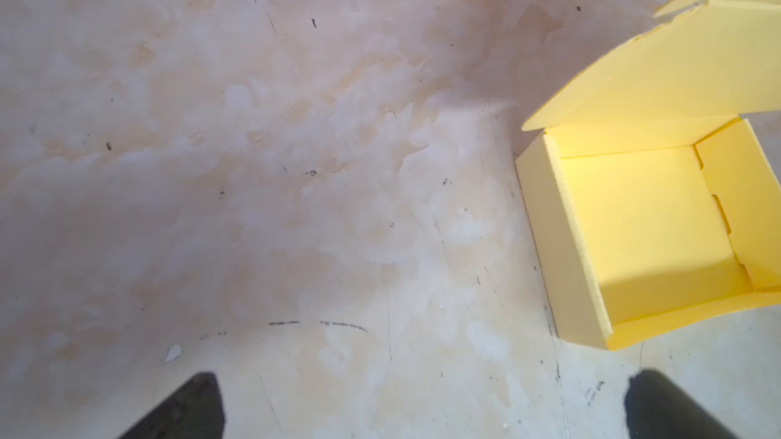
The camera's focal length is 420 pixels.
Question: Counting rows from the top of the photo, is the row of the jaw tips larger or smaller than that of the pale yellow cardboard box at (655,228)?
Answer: larger

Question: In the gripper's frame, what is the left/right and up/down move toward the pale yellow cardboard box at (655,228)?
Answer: 15 cm to the right, 8 cm down

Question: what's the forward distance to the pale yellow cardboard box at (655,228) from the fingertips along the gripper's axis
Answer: approximately 17 cm

